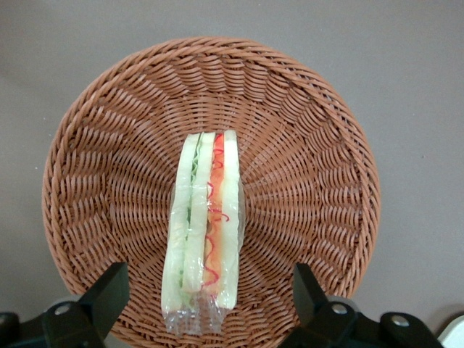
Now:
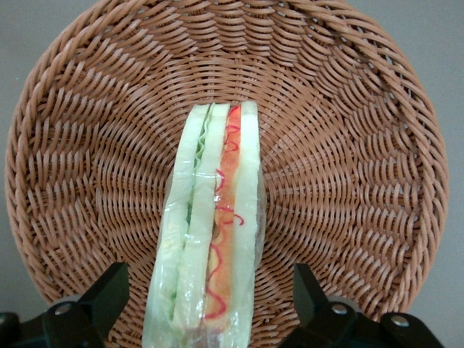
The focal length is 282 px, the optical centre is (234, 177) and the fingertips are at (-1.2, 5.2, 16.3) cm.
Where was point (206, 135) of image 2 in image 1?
[199, 157]
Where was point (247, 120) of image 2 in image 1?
[229, 144]
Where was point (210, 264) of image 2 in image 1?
[206, 250]
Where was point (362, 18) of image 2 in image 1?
[307, 70]
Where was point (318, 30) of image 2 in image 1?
[276, 77]
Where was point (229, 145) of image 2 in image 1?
[216, 164]
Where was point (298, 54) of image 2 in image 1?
[265, 92]
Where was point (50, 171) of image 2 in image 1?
[75, 191]
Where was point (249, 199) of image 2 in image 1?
[232, 202]
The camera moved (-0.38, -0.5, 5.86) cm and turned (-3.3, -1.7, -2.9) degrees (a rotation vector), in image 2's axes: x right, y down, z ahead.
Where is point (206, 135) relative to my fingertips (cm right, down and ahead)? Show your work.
Match in image 1: (199, 157)
Lens distortion: small
With the camera's turn undone = (199, 157) rotated by (3.3, 1.7, 2.9) degrees = (209, 139)
Disparity in y = 139 - 135 = 4 px, too small to triangulate
Depth ~ 17.2 cm
Right of the camera = (x - centre x) * depth / focal length = (206 - 234) * 17.2 / 282 = -1.7 cm
Down from the camera = (y - centre y) * depth / focal length = (135 - 177) * 17.2 / 282 = -2.6 cm
Offset = (right, down, depth) - fingertips = (-1.7, -2.6, 17.2) - (-1.2, 5.2, 16.3) = (-0.5, -7.8, 0.9) cm
Would closing now pinch that exact spot? no
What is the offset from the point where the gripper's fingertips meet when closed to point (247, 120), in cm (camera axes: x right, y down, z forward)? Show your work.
Match in image 1: (229, 144)
Lens distortion: small
With the camera's turn undone = (229, 144) rotated by (3.3, 1.7, 2.9) degrees = (239, 127)
Disparity in x = 239 - 247 = -8 px, too small to triangulate
Depth ~ 17.9 cm
Right of the camera = (x - centre x) * depth / focal length = (247 - 234) * 17.9 / 282 = 0.8 cm
Down from the camera = (y - centre y) * depth / focal length = (120 - 177) * 17.9 / 282 = -3.6 cm
Offset = (right, down, depth) - fingertips = (0.8, -3.6, 17.9) - (-1.2, 5.2, 16.3) = (2.0, -8.8, 1.6) cm
Would closing now pinch that exact spot? no
